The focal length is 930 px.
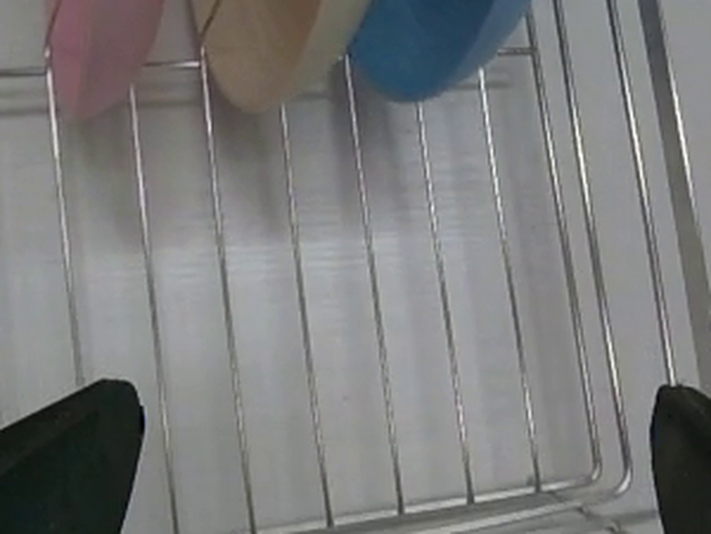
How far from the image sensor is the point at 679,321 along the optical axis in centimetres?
43.6

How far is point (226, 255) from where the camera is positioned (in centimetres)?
40.7

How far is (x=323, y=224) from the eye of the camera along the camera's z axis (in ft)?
1.365

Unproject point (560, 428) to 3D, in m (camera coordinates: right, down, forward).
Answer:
(0.094, 0.074, 0.417)

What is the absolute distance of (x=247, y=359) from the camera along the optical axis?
40.1cm

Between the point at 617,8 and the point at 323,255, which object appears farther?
the point at 617,8

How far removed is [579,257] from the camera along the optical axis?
1.420 ft

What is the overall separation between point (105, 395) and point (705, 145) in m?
0.385

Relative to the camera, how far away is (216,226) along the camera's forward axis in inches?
15.97

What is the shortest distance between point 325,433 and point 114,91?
0.169 m

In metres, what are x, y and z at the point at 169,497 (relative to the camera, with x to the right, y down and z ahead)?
(-0.076, 0.095, 0.387)

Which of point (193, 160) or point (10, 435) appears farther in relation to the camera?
point (193, 160)

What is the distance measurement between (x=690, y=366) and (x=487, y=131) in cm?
14.8

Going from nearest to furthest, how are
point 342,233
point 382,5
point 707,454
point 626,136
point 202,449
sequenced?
1. point 707,454
2. point 382,5
3. point 202,449
4. point 342,233
5. point 626,136

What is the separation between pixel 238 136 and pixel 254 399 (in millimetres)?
115

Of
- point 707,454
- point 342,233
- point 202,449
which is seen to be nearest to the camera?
point 707,454

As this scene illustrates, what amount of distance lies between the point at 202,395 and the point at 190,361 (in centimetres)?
1.5

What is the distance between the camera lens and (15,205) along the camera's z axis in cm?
39.7

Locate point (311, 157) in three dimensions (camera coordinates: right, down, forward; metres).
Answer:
(-0.019, -0.048, 0.420)

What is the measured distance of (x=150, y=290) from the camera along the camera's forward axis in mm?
397

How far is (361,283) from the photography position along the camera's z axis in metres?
0.414

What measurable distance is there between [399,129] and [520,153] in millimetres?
59

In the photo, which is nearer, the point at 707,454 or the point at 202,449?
the point at 707,454
